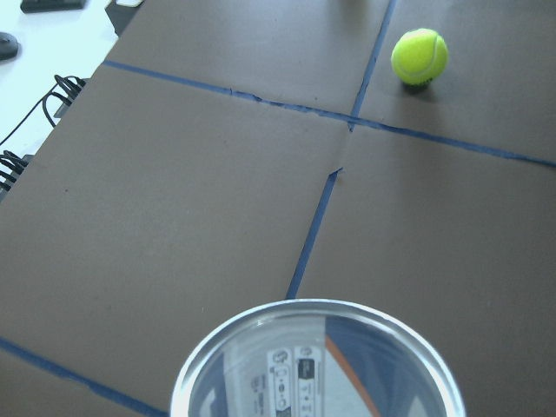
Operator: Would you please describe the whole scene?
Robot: The photo looks down on a brownish-grey surface marked with lines of blue tape, with a tennis ball resting on it. A round, pale-rimmed object with a shiny, reflective-looking face fills the bottom of the view. At the upper left there is a white area with black cables and a dark device that looks like a computer mouse.
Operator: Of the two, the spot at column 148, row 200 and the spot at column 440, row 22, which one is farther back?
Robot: I think the spot at column 440, row 22.
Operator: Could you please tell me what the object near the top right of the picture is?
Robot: It is a yellow-green tennis ball.
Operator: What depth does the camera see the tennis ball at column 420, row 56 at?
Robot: I'd say 509 mm.
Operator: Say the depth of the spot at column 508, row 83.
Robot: Roughly 543 mm from the viewpoint.
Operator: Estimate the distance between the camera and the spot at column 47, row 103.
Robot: Maybe 688 mm.
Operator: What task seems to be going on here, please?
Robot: Possibly reaching for a ball
